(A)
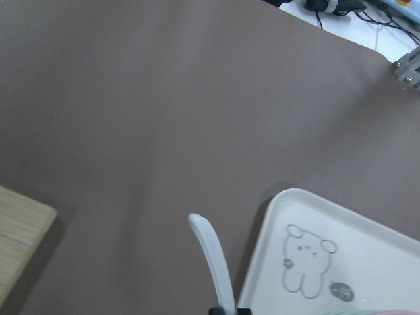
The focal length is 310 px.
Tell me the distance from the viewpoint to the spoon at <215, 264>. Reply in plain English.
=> Somewhere near 16 cm.
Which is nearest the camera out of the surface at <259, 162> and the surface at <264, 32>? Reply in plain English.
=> Looks like the surface at <259, 162>.
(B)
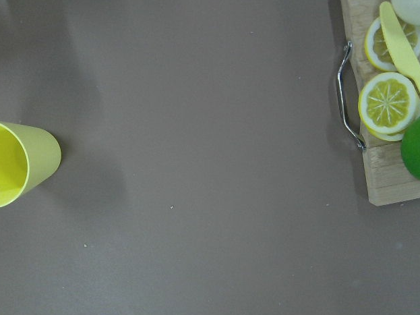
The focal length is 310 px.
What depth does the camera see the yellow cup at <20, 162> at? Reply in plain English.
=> Roughly 34 cm.
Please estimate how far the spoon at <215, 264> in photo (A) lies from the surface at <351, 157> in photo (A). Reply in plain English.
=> It comes to 28 cm.
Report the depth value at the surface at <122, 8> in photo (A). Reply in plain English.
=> Around 38 cm.
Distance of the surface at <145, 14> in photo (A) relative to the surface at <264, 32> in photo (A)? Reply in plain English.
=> Around 16 cm.
